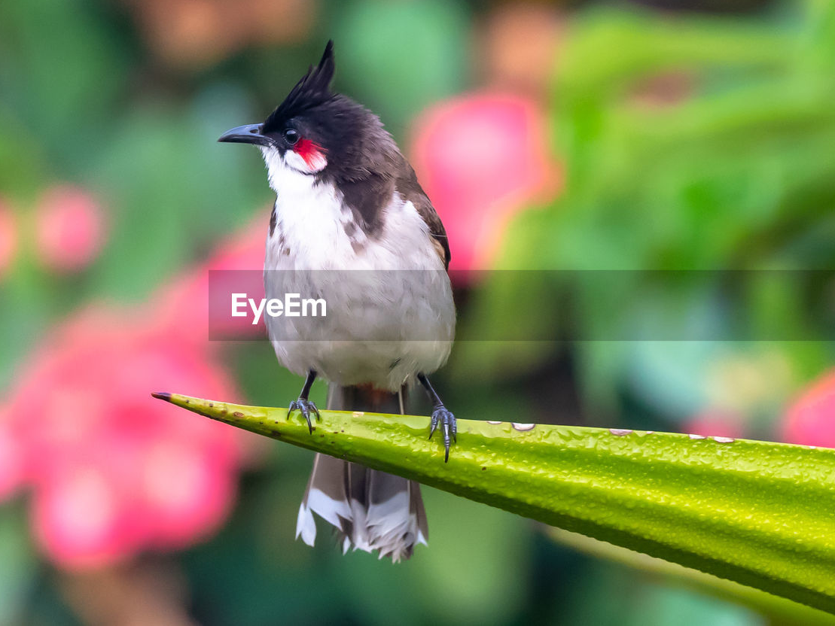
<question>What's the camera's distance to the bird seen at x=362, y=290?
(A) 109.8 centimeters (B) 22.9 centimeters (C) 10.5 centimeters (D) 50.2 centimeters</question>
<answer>D</answer>
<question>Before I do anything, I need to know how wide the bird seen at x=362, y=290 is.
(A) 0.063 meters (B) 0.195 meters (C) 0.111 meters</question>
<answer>A</answer>
